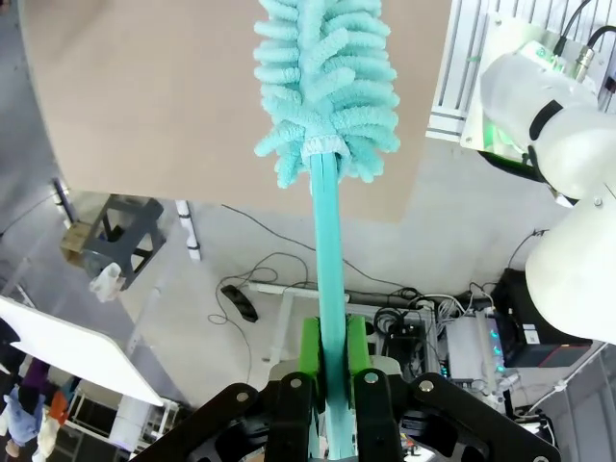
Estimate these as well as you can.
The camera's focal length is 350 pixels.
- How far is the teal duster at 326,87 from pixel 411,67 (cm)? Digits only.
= 29.7
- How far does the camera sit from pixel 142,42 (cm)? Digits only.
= 36.1
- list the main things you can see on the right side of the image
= white robot arm, slotted metal rail, cables, black box
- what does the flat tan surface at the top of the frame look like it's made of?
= It looks like cardboard or a smooth tan board.
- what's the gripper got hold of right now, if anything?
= the handle of a teal duster
